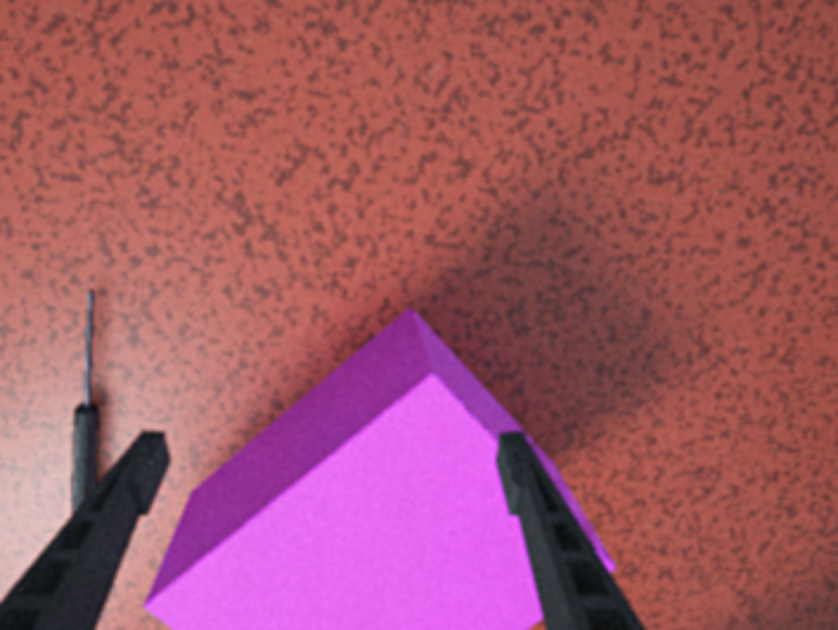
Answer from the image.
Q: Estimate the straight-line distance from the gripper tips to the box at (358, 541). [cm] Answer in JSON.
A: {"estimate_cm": 12.7}
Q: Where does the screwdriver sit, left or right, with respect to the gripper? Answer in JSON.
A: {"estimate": "left"}
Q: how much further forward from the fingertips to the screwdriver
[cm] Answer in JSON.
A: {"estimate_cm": 12.8}
